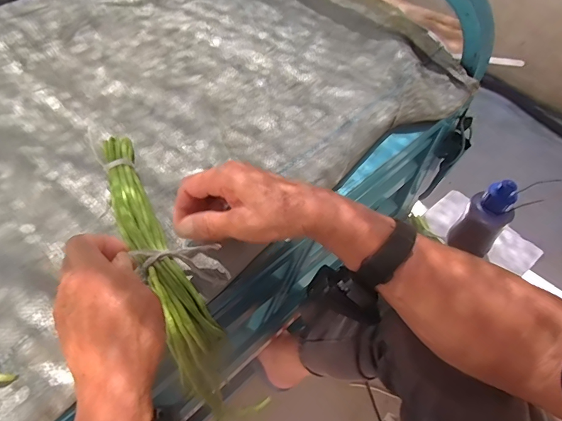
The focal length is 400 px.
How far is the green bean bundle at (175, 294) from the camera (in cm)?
42.2
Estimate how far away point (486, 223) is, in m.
0.836
